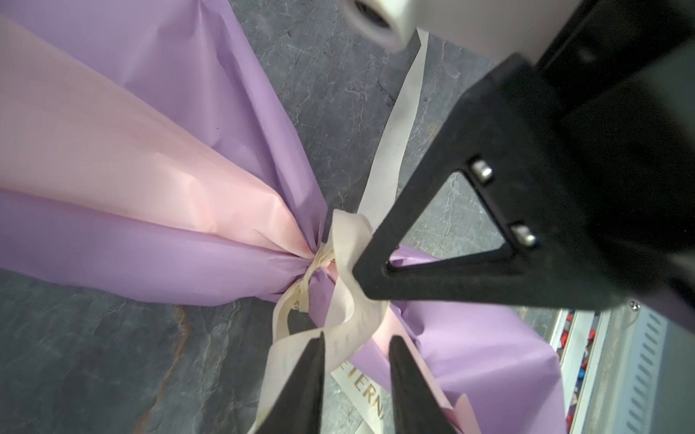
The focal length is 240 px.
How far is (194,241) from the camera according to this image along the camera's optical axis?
0.419 feet

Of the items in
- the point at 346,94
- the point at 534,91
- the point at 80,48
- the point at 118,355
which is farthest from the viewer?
the point at 346,94

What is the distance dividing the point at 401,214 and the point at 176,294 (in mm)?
130

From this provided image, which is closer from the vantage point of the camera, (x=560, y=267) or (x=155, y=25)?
(x=560, y=267)

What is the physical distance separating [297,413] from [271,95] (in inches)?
5.69

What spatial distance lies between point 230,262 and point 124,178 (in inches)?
2.40

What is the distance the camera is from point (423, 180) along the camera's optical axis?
80 mm

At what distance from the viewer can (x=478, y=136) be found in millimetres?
68

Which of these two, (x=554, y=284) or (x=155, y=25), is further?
(x=155, y=25)

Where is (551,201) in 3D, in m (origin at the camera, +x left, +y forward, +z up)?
(-0.051, 0.063, 0.003)

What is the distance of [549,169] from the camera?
0.061 m

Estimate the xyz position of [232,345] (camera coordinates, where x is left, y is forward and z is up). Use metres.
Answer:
(0.085, 0.173, -0.087)

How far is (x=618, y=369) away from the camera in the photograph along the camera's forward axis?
0.245 meters

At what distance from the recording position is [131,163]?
0.374 feet

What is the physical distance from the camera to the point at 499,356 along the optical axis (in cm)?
15.1

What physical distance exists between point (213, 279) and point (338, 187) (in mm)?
115

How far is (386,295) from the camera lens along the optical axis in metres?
0.099
